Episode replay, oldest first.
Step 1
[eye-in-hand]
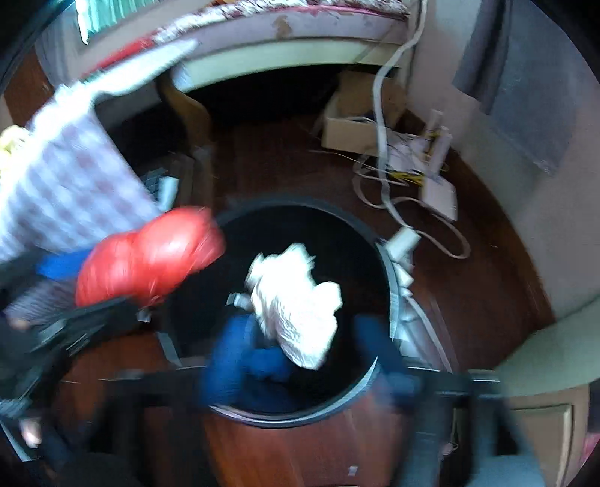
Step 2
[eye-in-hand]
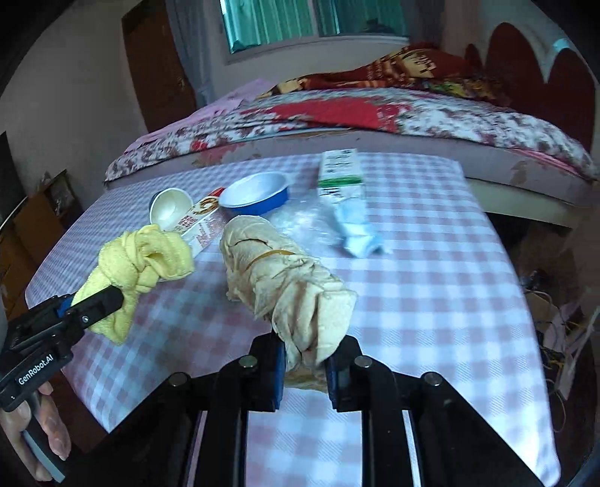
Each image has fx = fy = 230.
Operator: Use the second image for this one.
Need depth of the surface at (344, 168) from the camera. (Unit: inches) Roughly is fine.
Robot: 11 inches.
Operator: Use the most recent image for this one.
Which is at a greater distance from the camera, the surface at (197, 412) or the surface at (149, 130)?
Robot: The surface at (149, 130).
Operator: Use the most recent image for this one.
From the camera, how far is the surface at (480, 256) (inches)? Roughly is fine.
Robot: 7 inches.
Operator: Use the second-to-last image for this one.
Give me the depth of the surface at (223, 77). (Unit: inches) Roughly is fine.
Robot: 20 inches.
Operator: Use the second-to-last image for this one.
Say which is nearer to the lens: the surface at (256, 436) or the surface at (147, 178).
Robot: The surface at (256, 436).
